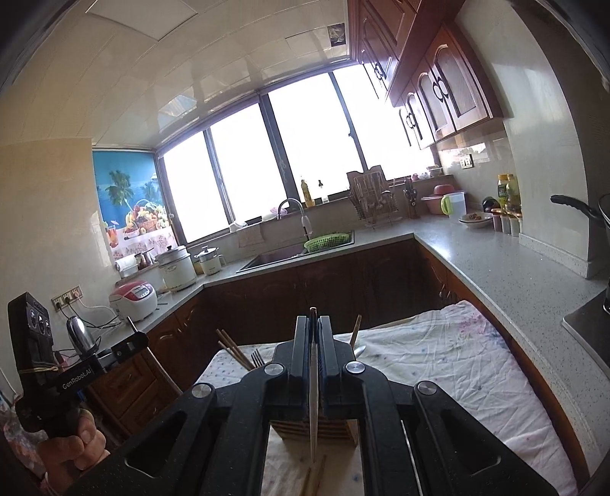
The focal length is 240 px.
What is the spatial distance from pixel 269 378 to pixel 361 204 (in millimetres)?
1507

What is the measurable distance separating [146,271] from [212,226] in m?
0.782

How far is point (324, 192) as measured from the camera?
1.804m

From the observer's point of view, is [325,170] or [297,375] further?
[325,170]

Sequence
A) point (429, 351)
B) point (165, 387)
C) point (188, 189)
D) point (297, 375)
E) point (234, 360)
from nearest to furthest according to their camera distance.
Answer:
point (297, 375)
point (429, 351)
point (234, 360)
point (165, 387)
point (188, 189)

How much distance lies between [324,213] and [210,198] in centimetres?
111.1

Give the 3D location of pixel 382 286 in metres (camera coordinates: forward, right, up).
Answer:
(1.244, 0.401, -0.138)

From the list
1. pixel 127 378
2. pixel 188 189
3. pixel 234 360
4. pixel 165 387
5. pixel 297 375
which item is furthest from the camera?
pixel 188 189

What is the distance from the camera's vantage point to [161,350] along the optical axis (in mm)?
996

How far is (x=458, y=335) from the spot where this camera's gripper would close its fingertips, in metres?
0.446

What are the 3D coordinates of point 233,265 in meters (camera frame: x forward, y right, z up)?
(1.728, -0.577, -0.032)

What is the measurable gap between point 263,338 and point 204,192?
1.444 meters

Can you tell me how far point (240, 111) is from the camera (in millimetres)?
1714

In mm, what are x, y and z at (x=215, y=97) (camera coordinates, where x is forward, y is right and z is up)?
(1510, -796, 1387)

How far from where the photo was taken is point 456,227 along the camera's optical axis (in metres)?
0.954

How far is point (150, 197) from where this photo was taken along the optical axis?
1818mm

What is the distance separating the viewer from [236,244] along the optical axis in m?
1.875

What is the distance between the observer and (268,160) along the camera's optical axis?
5.982 ft

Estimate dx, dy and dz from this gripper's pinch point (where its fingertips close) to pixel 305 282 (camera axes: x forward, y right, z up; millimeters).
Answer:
(1194, -24, -86)

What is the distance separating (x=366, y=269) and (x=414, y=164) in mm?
1052

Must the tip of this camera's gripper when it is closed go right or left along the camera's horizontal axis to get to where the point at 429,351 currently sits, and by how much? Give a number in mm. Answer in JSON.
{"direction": "right", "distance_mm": 245}

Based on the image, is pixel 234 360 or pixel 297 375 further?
pixel 234 360

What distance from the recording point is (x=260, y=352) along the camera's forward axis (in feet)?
1.781

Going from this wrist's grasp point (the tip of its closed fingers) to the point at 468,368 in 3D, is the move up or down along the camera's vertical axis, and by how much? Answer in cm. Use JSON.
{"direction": "down", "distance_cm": 15.9}

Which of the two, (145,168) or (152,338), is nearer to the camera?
(152,338)

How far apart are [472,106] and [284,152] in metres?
1.494

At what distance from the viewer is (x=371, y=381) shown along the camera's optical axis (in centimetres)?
6.5
